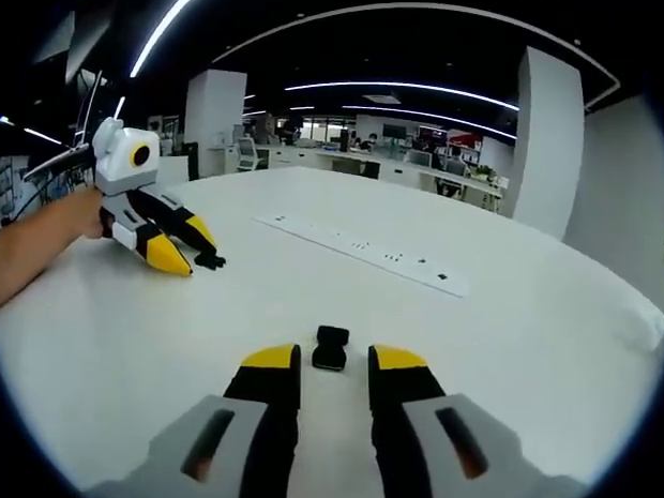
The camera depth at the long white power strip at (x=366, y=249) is 10.4 inches.
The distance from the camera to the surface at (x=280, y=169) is 32.8 inches.
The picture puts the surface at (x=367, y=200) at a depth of 18.9 inches.
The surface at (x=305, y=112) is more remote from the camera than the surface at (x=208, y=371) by 185.0 inches.
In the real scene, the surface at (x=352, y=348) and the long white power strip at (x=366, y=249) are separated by 5.8 inches, point to point.
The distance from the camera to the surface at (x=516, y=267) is 10.2 inches.
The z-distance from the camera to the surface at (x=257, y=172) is 28.8 inches.
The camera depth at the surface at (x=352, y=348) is 5.3 inches.
